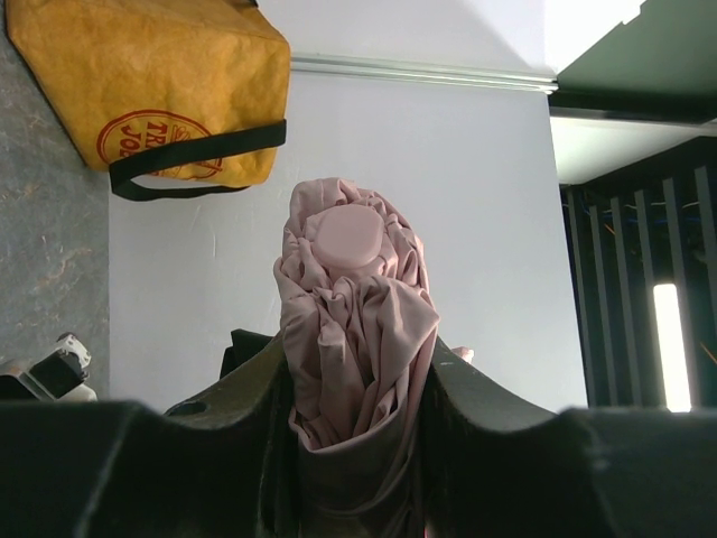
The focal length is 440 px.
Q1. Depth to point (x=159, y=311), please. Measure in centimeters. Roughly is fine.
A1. 76 cm.

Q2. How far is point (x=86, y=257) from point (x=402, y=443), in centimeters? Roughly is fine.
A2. 66 cm.

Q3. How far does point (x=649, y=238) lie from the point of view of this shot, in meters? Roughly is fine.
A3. 2.06 m.

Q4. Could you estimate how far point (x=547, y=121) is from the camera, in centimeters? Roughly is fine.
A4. 103 cm.

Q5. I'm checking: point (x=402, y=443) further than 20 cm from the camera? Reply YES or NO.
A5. NO.

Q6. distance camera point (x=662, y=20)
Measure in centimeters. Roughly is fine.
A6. 108 cm.

